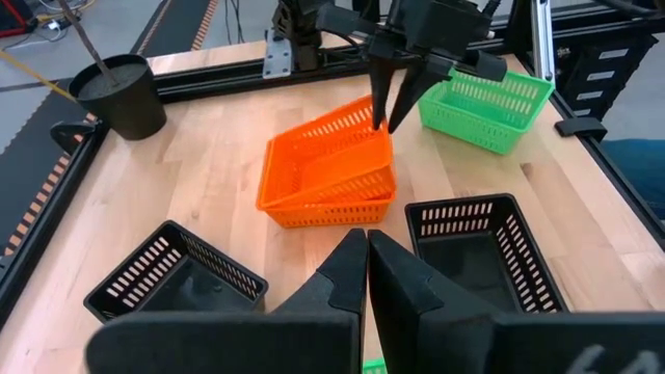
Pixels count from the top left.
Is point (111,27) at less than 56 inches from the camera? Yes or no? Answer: no
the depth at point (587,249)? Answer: 14.0 inches
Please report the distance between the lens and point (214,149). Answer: 20.6 inches
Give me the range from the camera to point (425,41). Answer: 10.3 inches
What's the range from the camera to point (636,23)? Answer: 23.7 inches
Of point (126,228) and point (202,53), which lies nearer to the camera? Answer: point (126,228)
